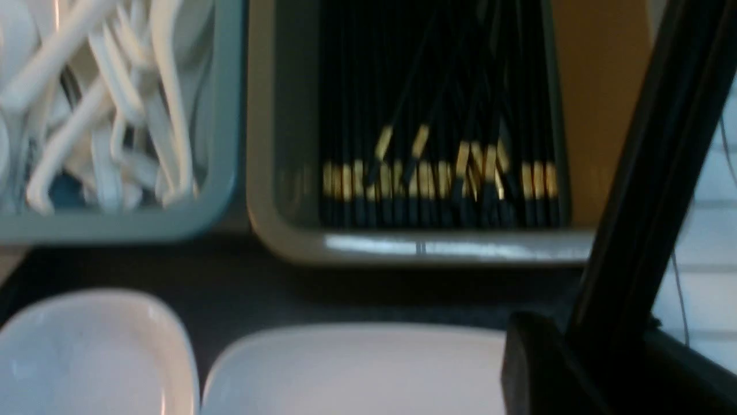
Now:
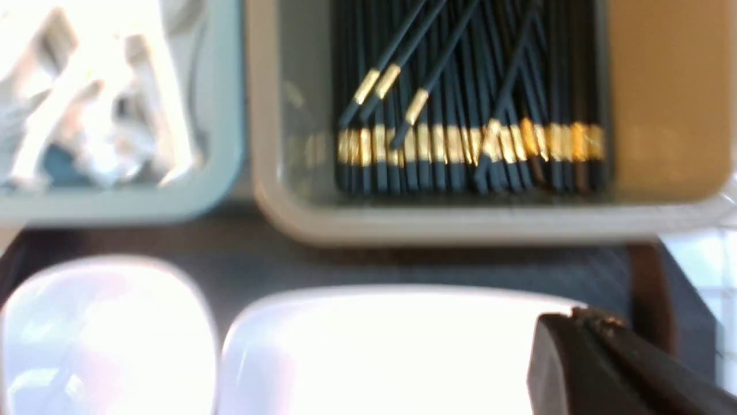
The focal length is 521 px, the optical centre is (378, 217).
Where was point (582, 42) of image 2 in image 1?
[540, 96]
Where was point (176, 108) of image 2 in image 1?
[179, 138]
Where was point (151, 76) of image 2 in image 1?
[157, 110]
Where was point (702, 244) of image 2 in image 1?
hidden
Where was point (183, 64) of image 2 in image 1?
[187, 101]
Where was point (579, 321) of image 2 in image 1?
on the gripper
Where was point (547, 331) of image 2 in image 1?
on the gripper
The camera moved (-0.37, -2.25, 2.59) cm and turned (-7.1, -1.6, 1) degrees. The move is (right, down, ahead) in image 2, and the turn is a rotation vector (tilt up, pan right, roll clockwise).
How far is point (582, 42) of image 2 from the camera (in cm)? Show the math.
Match in image 1: (540, 96)
Lens distortion: small
Corrected for the turn = (540, 96) rotated by (7.1, 1.6, -1) degrees = (560, 21)
Disparity in x = 560 - 582 = -22 px
Pixels from centre = 560 - 378 = 182 px
Depth = (focal length × move right - pixels from centre × move ahead) / disparity = (521 × (-0.37) - 182 × 2.59) / (-22) = (-192.77 - 471.38) / (-22) = -664.15 / (-22) = 30.2 cm
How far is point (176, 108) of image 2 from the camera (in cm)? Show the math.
Match in image 1: (179, 138)
Lens distortion: small
Corrected for the turn = (179, 138) rotated by (7.1, 1.6, -1) degrees = (189, 75)
Disparity in y = 75 - 108 = -33 px
Pixels from centre = 75 - 217 = -142 px
Depth = (focal length × move down - pixels from centre × move ahead) / disparity = (521 × (-2.25) - (-142) × 2.59) / (-33) = (-1172.25 - (-367.78)) / (-33) = -804.47 / (-33) = 24.4 cm
